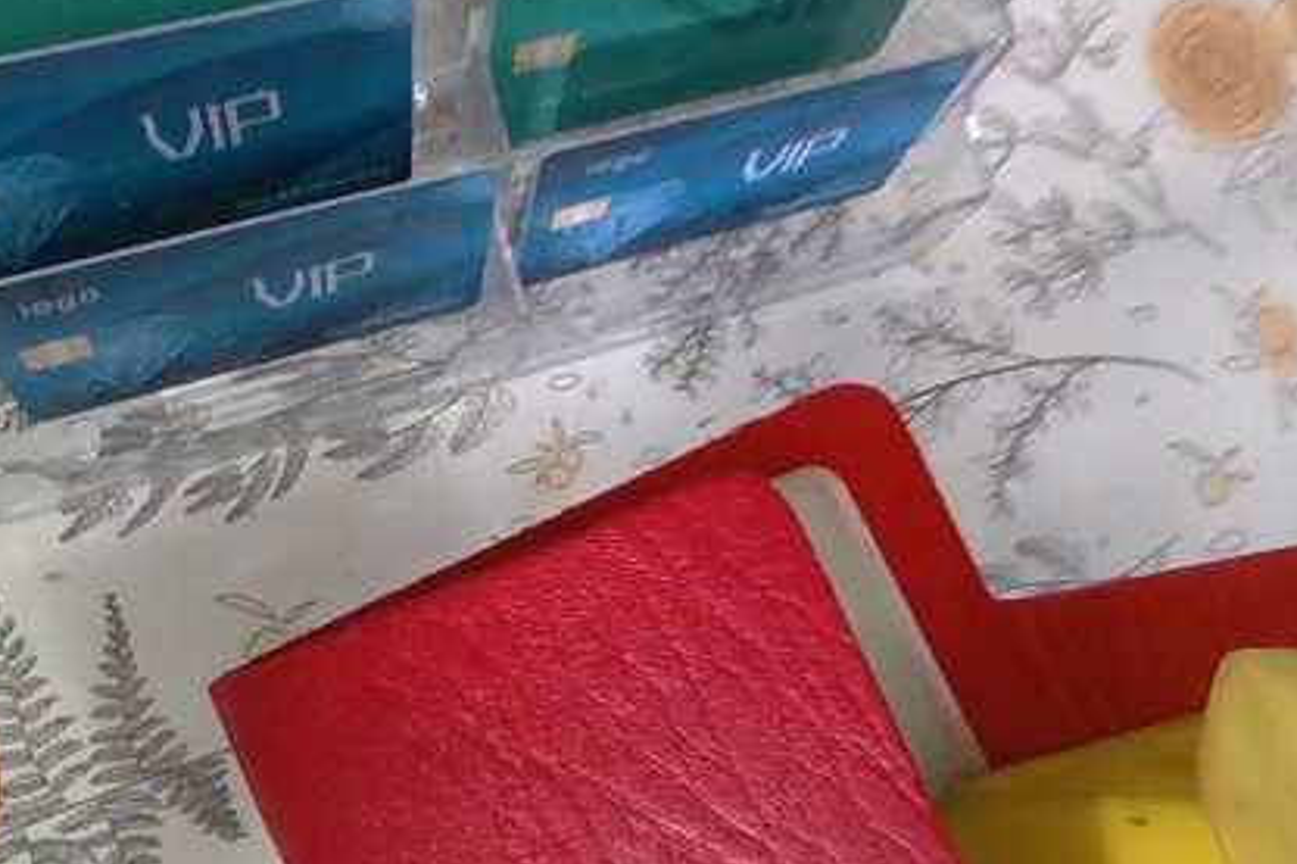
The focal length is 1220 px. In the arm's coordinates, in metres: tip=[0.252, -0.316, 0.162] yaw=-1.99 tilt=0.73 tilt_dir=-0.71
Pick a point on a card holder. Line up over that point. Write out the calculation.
Card holder: at (625, 778)
Going straight down, the gripper lands at: (523, 693)
Gap right in the image: about 0.009 m
Gap up in the image: about -0.008 m
Image right, in the arm's axes = (cos(yaw), sin(yaw)) = (cos(-1.99), sin(-1.99)) = (-0.407, -0.913)
Image up, in the arm's axes = (-sin(yaw), cos(yaw)) = (0.913, -0.407)
Move = gap right * image right + gap up * image up = 0.009 * (-0.407, -0.913) + (-0.008) * (0.913, -0.407) = (-0.011, -0.005) m
Target = tip + move = (0.252, -0.316) + (-0.011, -0.005) = (0.241, -0.321) m
Length of the move = sqrt((-0.011)^2 + (-0.005)^2) = 0.012 m
Lined up already (within 0.02 m)? 0.012 < 0.02, so yes
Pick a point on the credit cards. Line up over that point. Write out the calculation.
Credit cards: at (123, 126)
Going straight down, the gripper lands at: (523, 693)
Gap right in the image: about -0.049 m
Gap up in the image: about 0.077 m
Image right, in the arm's axes = (cos(yaw), sin(yaw)) = (cos(-1.99), sin(-1.99)) = (-0.407, -0.913)
Image up, in the arm's axes = (-sin(yaw), cos(yaw)) = (0.913, -0.407)
Move = gap right * image right + gap up * image up = -0.049 * (-0.407, -0.913) + 0.077 * (0.913, -0.407) = (0.090, 0.013) m
Target = tip + move = (0.252, -0.316) + (0.090, 0.013) = (0.342, -0.303) m
Length of the move = sqrt(0.090^2 + 0.013^2) = 0.091 m
Lined up already (within 0.02 m)? 0.091 >= 0.02, so no
